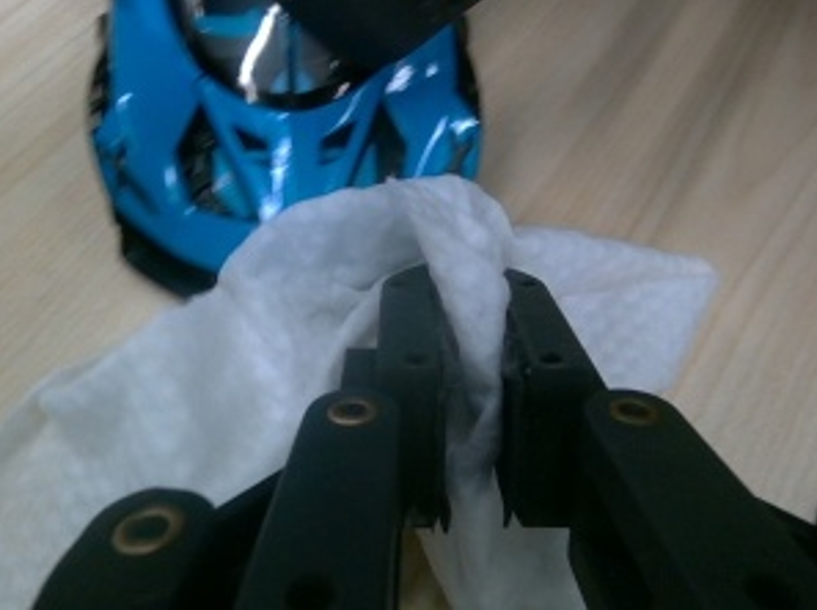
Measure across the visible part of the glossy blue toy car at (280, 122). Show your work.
Real size: about 6.3 cm
Opposite edges: (92, 122), (477, 122)
Size in the image = 477 - 92 = 385 px
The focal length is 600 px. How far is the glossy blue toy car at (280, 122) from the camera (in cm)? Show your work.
Distance = focal length * real size / size in the image = 600 * 6.3 / 385 = 9.8 cm
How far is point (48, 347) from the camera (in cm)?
10.7
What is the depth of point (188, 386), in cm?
8.8
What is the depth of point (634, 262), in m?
0.108
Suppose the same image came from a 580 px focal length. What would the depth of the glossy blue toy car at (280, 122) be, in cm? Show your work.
Distance = focal length * real size / size in the image = 580 * 6.3 / 385 = 9.5 cm
